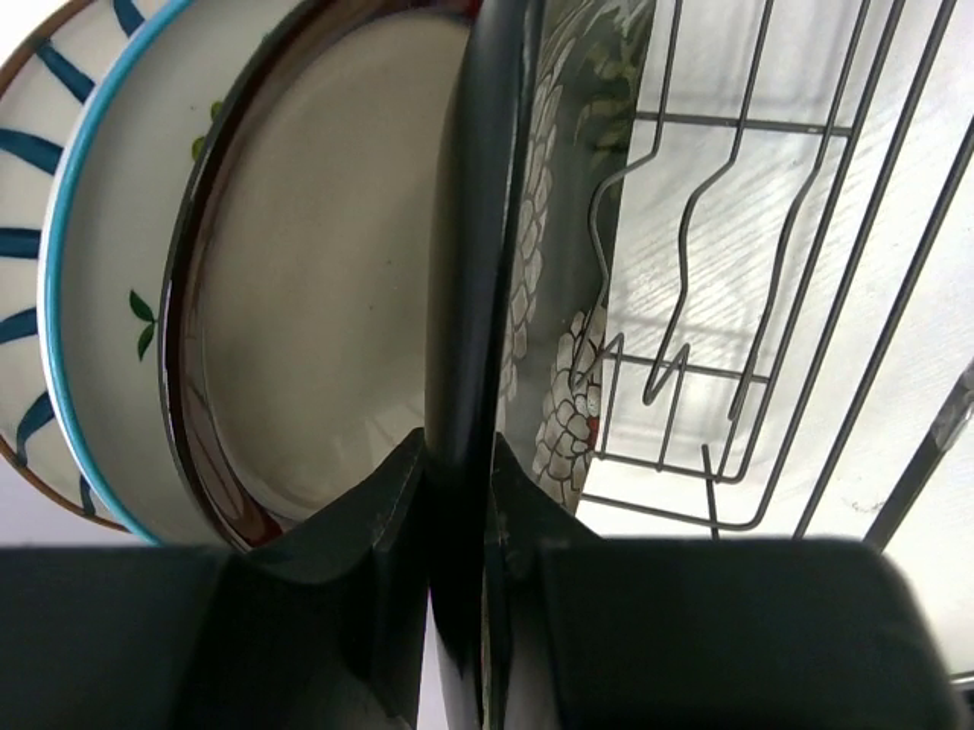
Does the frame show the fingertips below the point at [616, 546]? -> No.
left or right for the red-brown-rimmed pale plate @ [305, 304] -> Left.
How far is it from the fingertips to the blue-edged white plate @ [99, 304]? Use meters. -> 0.09 m.
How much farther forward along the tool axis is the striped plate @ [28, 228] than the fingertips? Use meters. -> 0.04 m.
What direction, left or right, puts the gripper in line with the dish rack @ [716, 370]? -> Right.
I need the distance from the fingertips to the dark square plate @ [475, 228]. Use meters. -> 0.07 m.
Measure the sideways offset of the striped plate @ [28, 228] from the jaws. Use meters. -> 0.11 m to the left.
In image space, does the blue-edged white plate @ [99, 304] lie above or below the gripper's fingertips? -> Above.
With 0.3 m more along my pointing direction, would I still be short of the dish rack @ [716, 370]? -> No.
